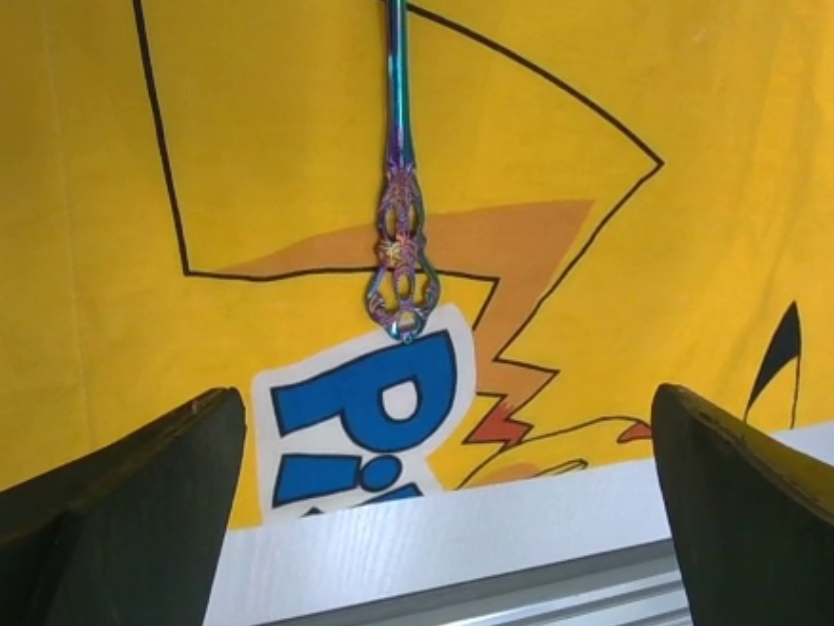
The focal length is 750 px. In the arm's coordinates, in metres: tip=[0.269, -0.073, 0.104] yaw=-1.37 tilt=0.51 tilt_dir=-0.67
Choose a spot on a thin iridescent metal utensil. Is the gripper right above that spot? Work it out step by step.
Thin iridescent metal utensil: at (402, 309)
Where the gripper would land: (330, 229)
Offset right in the image ≈ 0.022 m
Offset up in the image ≈ -0.033 m
Image right, in the arm's axes = (cos(yaw), sin(yaw)) = (cos(-1.37), sin(-1.37)) = (0.199, -0.980)
Image up, in the arm's axes = (-sin(yaw), cos(yaw)) = (0.980, 0.199)
Move = offset right × image right + offset up × image up = 0.022 × (0.199, -0.980) + (-0.033) × (0.980, 0.199) = (-0.028, -0.028) m
Target = tip + move = (0.269, -0.073) + (-0.028, -0.028) = (0.241, -0.101) m
Length of the move = √((-0.028)² + (-0.028)²) = 0.040 m
Lined up (within 0.02 m)? 0.040 ≥ 0.02, so no
